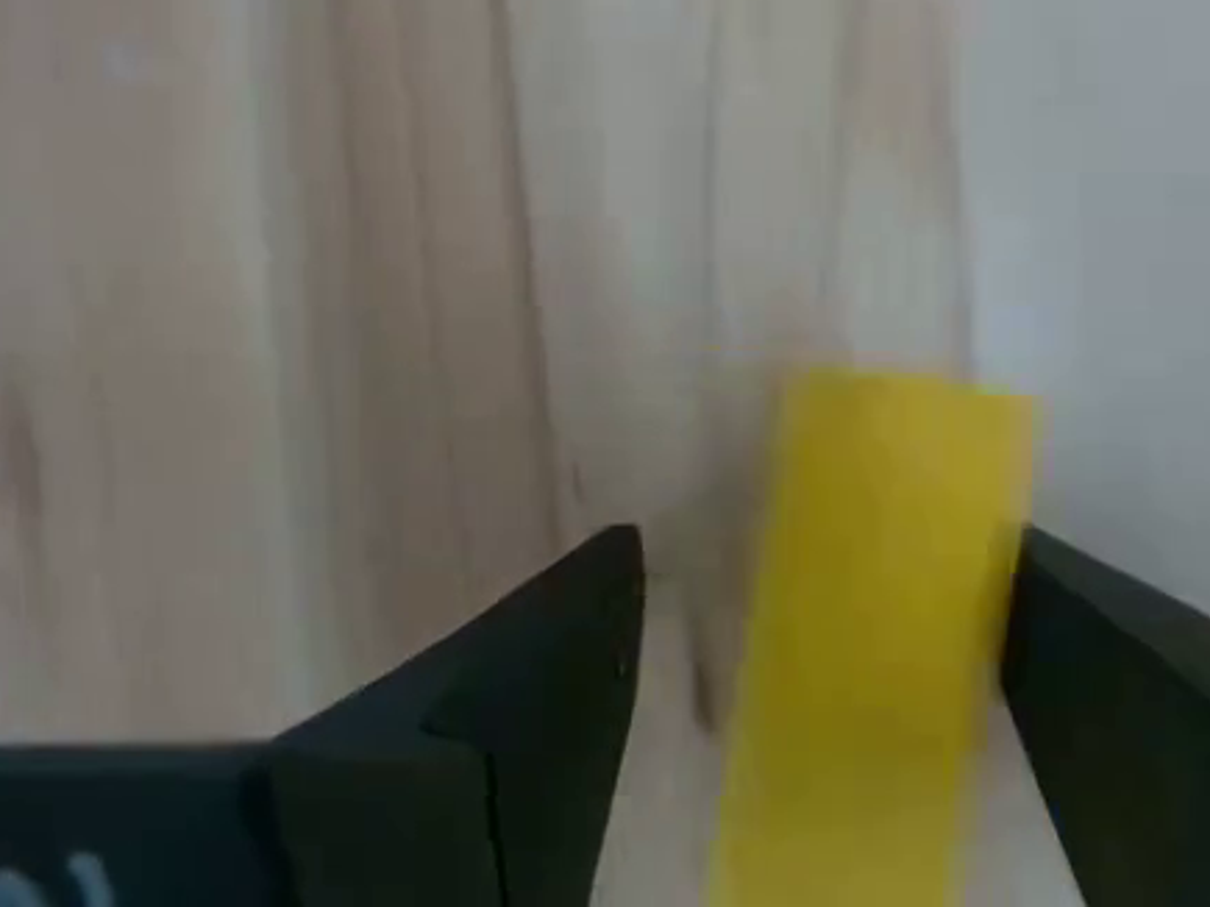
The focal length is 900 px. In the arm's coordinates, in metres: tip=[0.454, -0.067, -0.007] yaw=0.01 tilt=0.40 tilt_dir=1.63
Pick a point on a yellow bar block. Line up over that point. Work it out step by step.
Yellow bar block: at (874, 613)
Spot straight below the gripper: (812, 567)
Error right in the picture ≈ 0.005 m
Error up in the picture ≈ -0.003 m
Picture right, in the arm's axes = (cos(yaw), sin(yaw)) = (cos(0.01), sin(0.01)) = (1.000, 0.010)
Picture up, in the arm's axes = (-sin(yaw), cos(yaw)) = (-0.010, 1.000)
Move = error right × picture right + error up × picture up = 0.005 × (1.000, 0.010) + (-0.003) × (-0.010, 1.000) = (0.005, -0.003) m
Target = tip + move = (0.454, -0.067) + (0.005, -0.003) = (0.459, -0.070) m
Distance to move = √(0.005² + (-0.003)²) = 0.006 m
Already lined up (within 0.02 m)? 0.006 < 0.02, so yes
